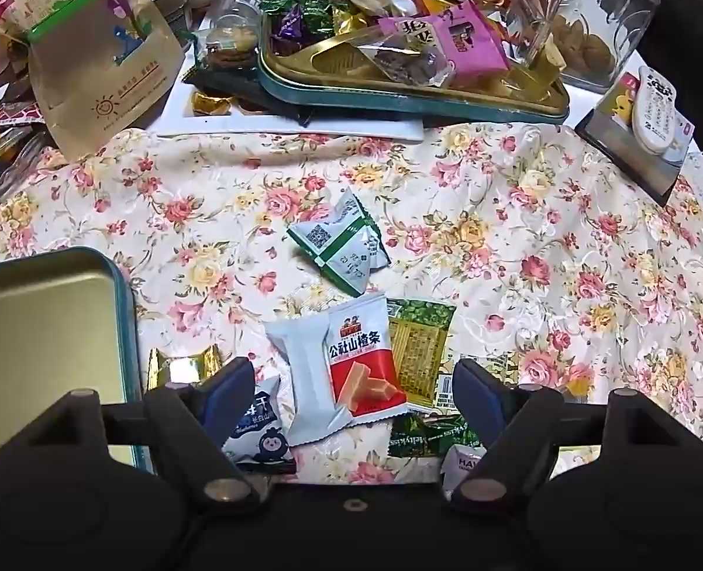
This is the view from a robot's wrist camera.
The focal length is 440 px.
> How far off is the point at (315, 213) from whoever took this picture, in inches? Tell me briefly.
In camera coordinates, the point at (315, 213) has a depth of 12.4 in.
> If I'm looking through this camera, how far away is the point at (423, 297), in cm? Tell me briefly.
From the viewpoint of this photo, the point at (423, 297) is 29.3 cm away.
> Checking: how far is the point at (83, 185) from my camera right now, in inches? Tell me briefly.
In this image, the depth of the point at (83, 185) is roughly 11.3 in.
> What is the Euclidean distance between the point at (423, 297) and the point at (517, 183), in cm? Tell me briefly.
The estimated distance from the point at (517, 183) to the point at (423, 297) is 13.6 cm.
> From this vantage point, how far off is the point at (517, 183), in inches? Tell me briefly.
Looking through the camera, the point at (517, 183) is about 13.3 in away.
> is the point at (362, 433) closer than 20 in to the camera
Yes
